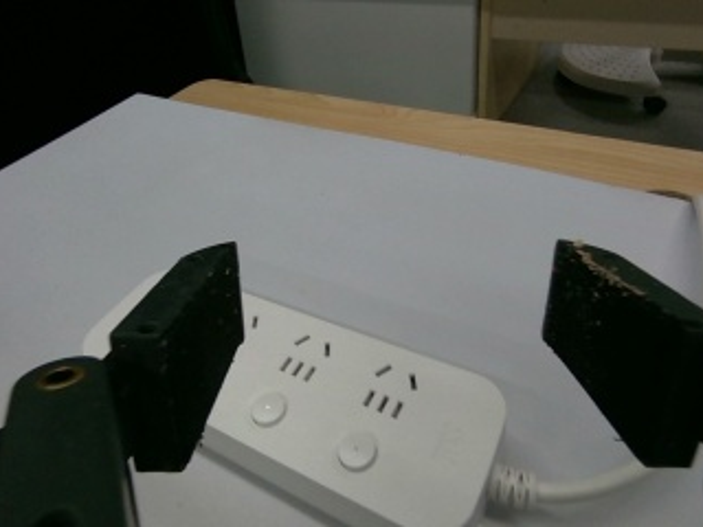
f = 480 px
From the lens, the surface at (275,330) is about 23 centimetres away.
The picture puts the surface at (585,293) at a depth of 9 centimetres.
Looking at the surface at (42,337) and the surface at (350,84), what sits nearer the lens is the surface at (42,337).
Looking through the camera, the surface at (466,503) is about 16 centimetres away.
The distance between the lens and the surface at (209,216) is 37 centimetres.
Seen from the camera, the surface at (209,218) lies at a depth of 37 centimetres.
